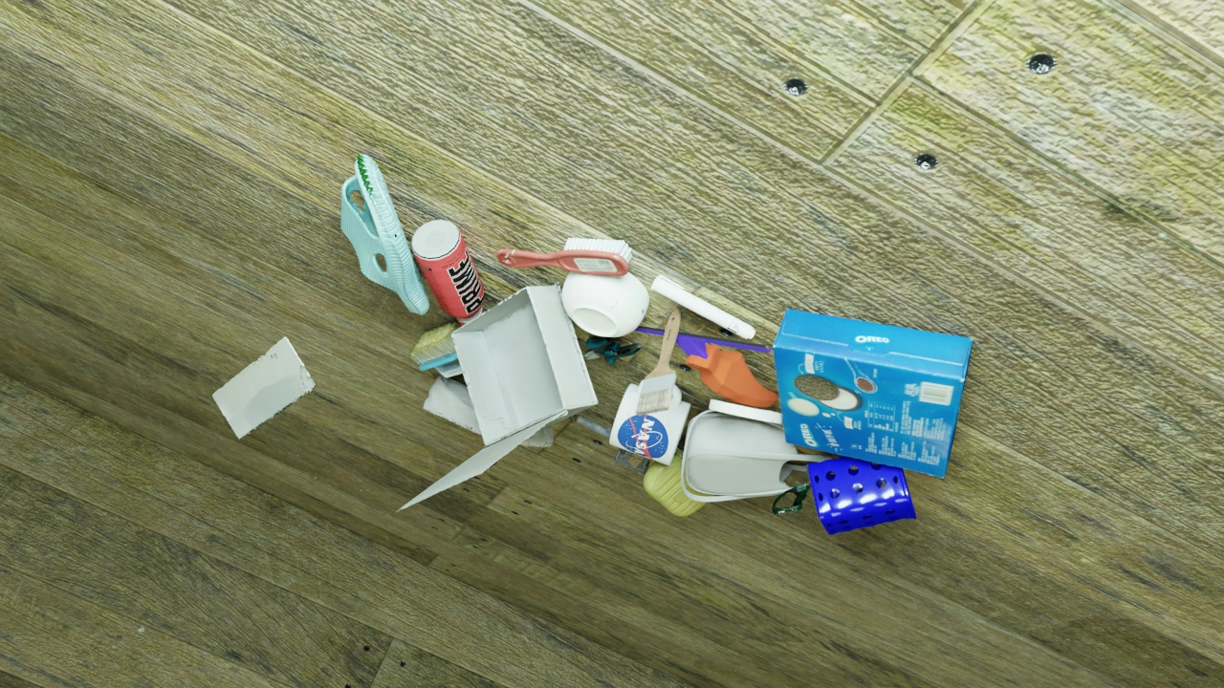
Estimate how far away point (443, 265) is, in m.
1.084
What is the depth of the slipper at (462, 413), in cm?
141.6
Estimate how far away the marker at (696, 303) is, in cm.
100.4
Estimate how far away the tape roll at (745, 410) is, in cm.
109.9
